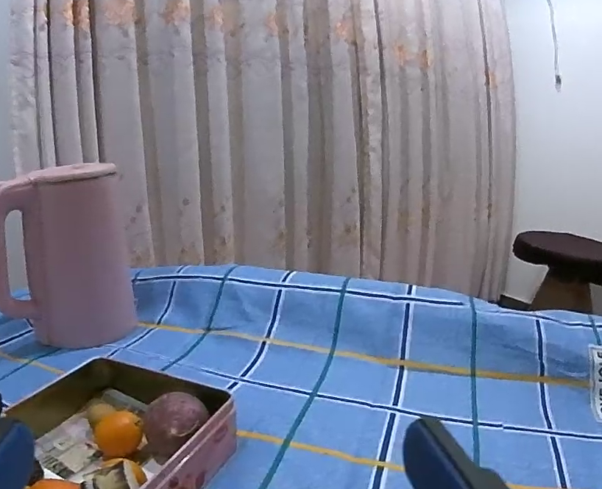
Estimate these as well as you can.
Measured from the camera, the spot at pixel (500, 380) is 419 mm away.
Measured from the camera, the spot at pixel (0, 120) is 903 mm away.
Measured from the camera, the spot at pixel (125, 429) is 297 mm away.
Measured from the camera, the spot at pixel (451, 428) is 355 mm away.
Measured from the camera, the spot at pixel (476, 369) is 435 mm away.
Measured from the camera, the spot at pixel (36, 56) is 881 mm away.
